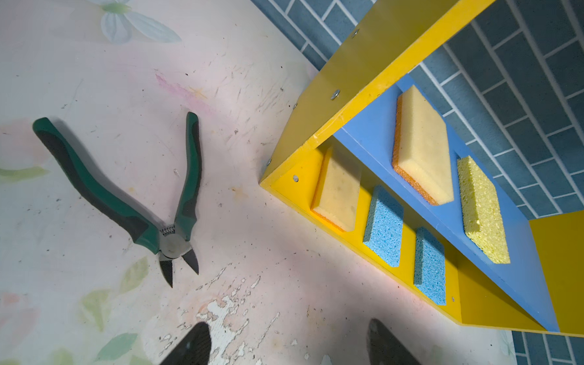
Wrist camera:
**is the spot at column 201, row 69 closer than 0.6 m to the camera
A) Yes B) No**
A

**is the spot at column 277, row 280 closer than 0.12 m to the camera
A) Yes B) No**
B

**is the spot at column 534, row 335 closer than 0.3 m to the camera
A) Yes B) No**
B

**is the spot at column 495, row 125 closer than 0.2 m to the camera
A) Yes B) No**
B

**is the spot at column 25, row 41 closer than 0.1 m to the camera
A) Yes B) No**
B

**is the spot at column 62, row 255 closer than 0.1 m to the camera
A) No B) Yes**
A

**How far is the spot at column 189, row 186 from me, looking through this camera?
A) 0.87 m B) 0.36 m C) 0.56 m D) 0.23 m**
D

